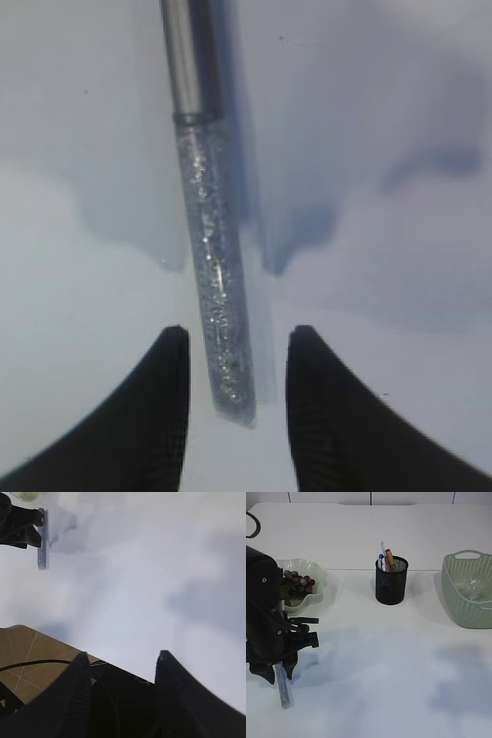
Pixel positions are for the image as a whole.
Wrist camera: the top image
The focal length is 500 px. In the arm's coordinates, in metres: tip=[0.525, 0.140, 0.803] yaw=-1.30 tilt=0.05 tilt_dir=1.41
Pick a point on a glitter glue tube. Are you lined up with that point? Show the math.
Glitter glue tube: at (212, 265)
Spot straight below the gripper: (240, 304)
Error right in the picture ≈ -0.008 m
Error up in the picture ≈ 0.013 m
Picture right, in the arm's axes = (cos(yaw), sin(yaw)) = (cos(-1.30), sin(-1.30)) = (0.267, -0.964)
Picture up, in the arm's axes = (-sin(yaw), cos(yaw)) = (0.964, 0.267)
Move = error right × picture right + error up × picture up = -0.008 × (0.267, -0.964) + 0.013 × (0.964, 0.267) = (0.010, 0.011) m
New position = tip + move = (0.525, 0.140) + (0.010, 0.011) = (0.535, 0.151) m
Length of the move = √(0.010² + 0.011²) = 0.015 m
Lined up (within 0.02 m)? 0.015 < 0.02, so yes
